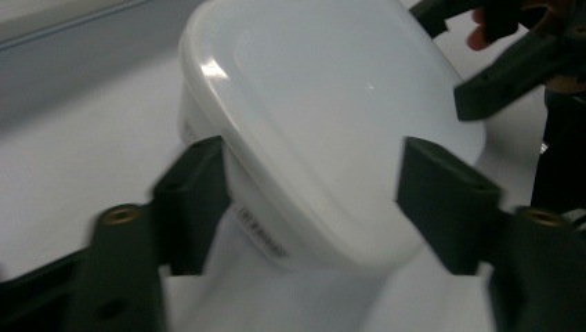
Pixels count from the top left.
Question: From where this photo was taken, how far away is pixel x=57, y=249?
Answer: 11.8 centimeters

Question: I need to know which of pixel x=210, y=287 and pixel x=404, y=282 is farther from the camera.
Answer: Pixel x=404, y=282

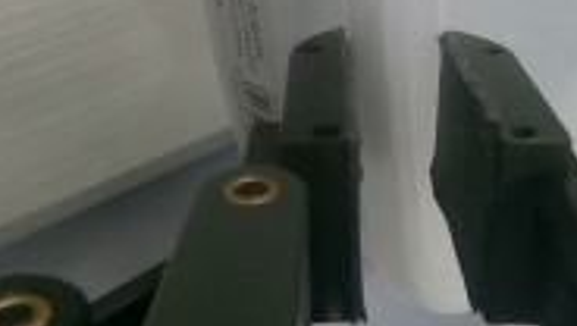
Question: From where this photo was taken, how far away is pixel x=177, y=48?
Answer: 18.6 centimeters

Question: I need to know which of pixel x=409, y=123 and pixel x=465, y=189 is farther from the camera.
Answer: Pixel x=409, y=123

